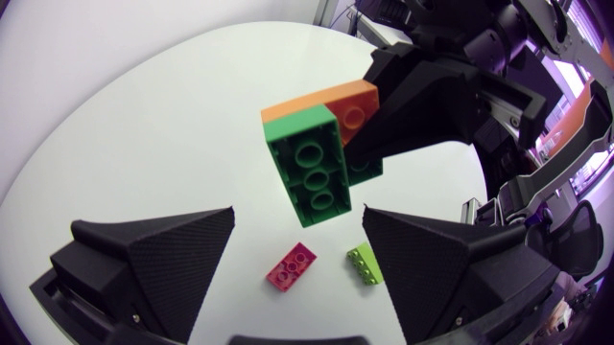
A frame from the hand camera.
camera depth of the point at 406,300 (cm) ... 6
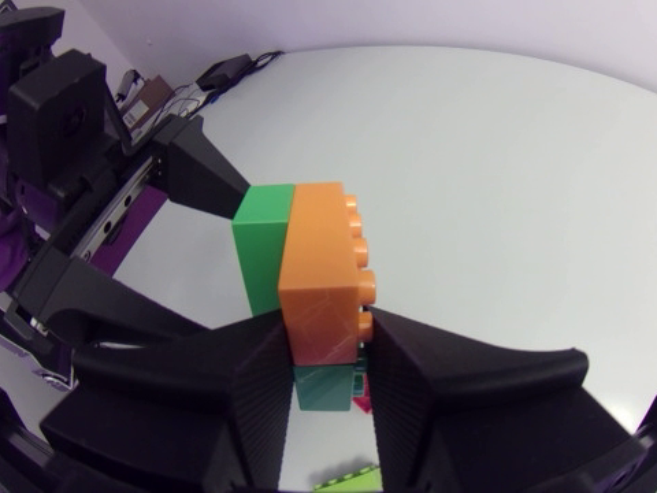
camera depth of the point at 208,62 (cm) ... 118
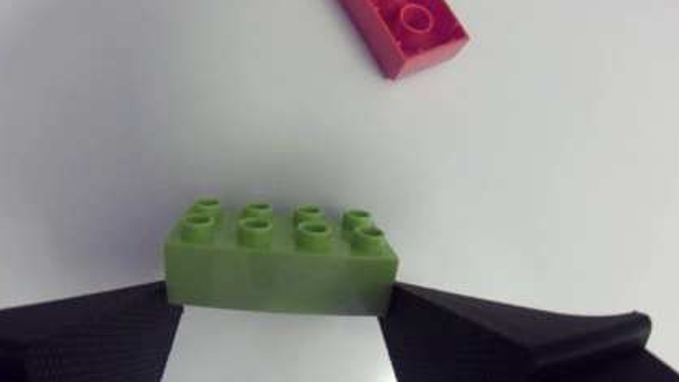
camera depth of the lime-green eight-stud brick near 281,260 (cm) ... 10
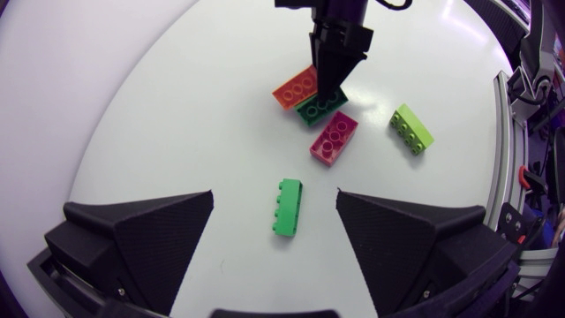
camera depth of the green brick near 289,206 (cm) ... 21
